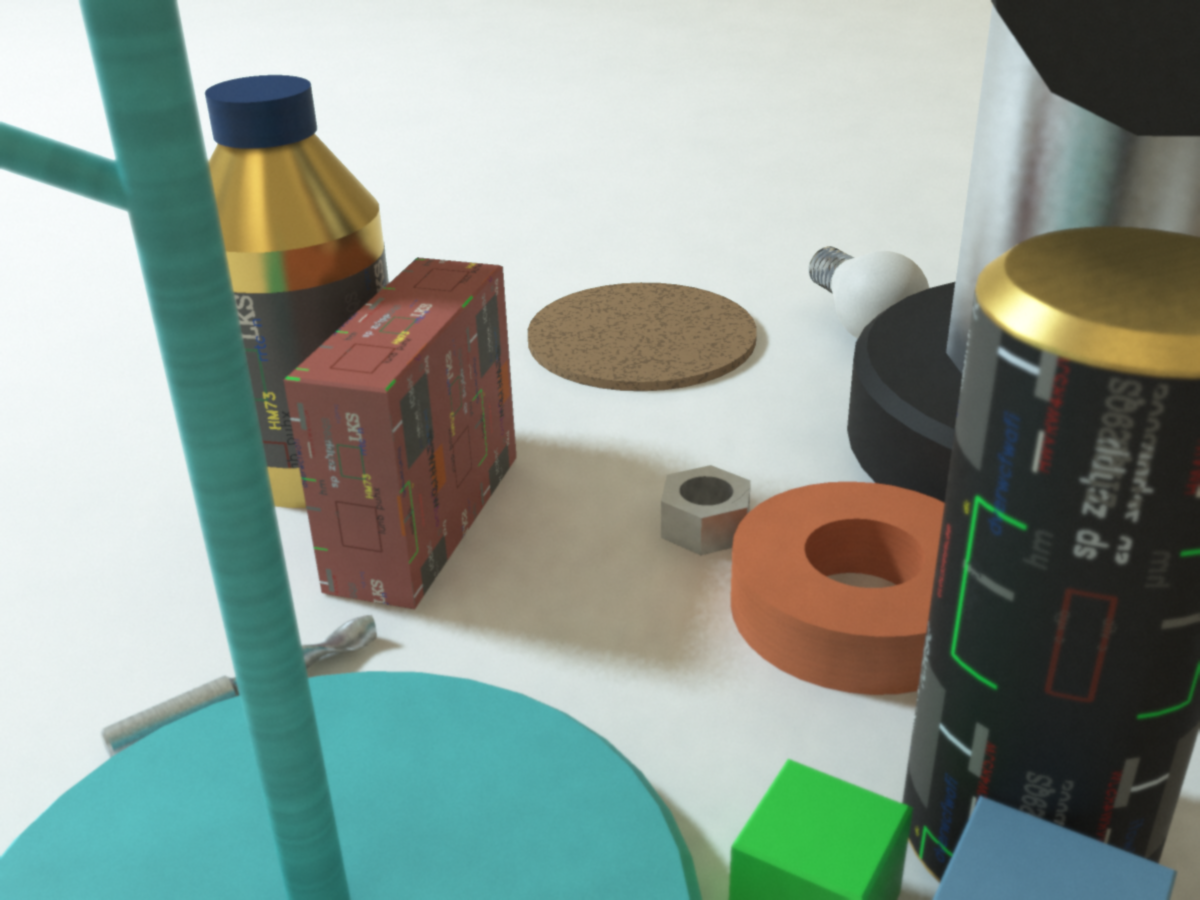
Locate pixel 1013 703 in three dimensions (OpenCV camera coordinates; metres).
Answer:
(0.075, 0.046, 0.225)

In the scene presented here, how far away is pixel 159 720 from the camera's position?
0.993ft

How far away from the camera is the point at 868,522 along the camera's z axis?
0.35 meters

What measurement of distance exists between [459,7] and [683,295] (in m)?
0.63

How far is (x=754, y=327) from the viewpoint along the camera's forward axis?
1.608ft

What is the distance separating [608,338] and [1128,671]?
0.975 feet

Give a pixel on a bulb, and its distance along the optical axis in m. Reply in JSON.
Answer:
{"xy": [865, 283], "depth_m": 0.463}

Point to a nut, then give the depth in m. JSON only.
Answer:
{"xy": [700, 520], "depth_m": 0.360}

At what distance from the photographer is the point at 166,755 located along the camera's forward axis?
0.927ft

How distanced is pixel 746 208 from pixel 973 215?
25.6 cm

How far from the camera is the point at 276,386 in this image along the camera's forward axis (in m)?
0.37

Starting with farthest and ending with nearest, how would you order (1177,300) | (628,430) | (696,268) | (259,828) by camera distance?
(696,268), (628,430), (259,828), (1177,300)

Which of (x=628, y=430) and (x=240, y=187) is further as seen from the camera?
(x=628, y=430)

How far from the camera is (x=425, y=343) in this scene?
0.33 metres

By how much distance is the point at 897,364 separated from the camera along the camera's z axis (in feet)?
1.29

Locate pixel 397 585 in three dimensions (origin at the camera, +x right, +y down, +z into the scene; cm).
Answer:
(-5.6, 3.8, 34.5)

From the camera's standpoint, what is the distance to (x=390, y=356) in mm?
328

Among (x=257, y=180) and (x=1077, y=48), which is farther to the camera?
(x=257, y=180)

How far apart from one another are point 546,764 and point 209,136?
57.9 centimetres
